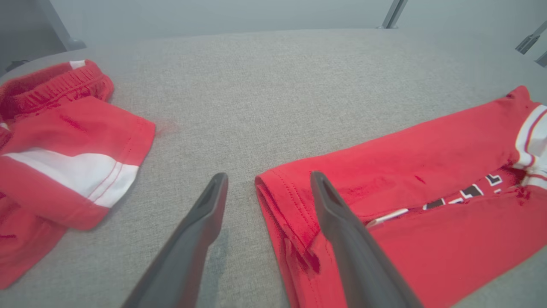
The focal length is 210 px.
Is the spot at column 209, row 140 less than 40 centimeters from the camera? Yes
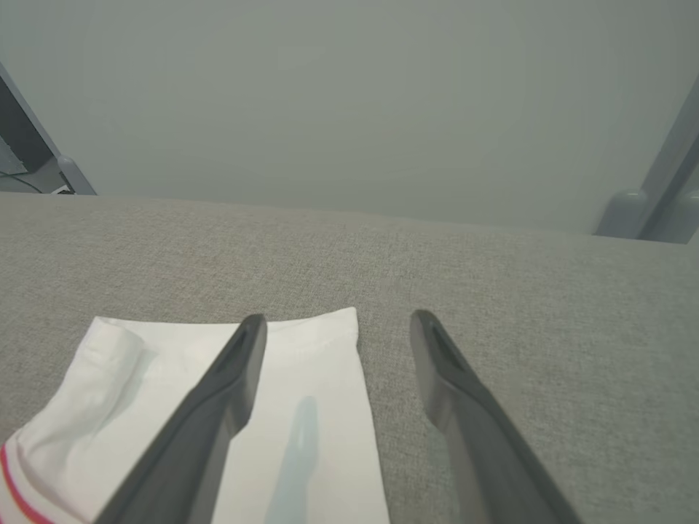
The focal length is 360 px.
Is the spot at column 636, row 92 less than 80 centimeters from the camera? Yes
